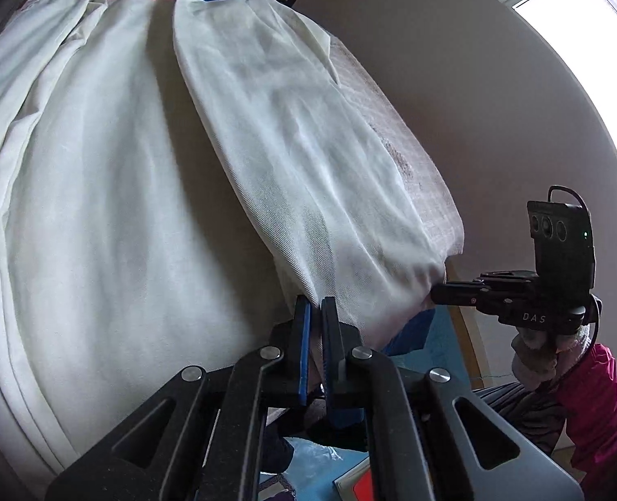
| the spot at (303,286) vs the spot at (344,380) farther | The spot at (303,286). |
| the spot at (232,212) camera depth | 136 mm. |
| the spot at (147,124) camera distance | 115 mm. |
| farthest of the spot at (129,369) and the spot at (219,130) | The spot at (219,130). |
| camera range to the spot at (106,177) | 94 mm. |
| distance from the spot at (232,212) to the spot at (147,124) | 80 mm. |
